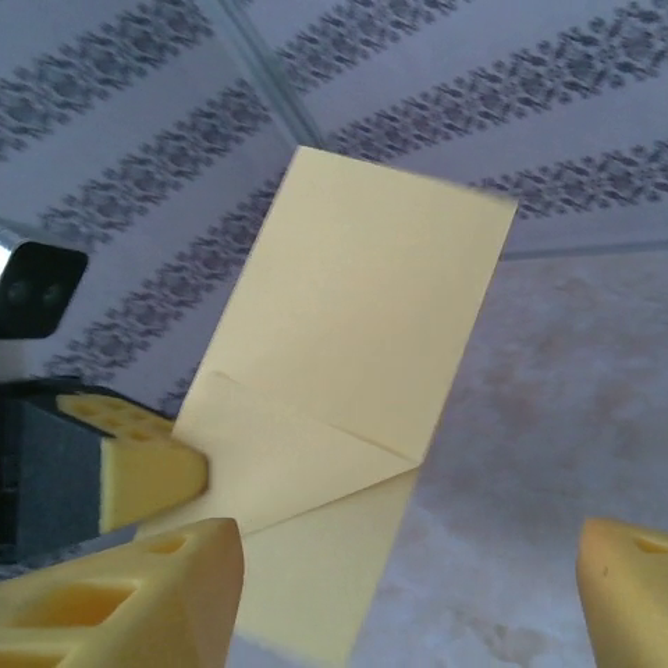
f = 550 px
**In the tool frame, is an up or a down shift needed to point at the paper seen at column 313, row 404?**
Down.

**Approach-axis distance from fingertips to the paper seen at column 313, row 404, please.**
Roughly 115 millimetres.

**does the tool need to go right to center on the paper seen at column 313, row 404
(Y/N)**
N

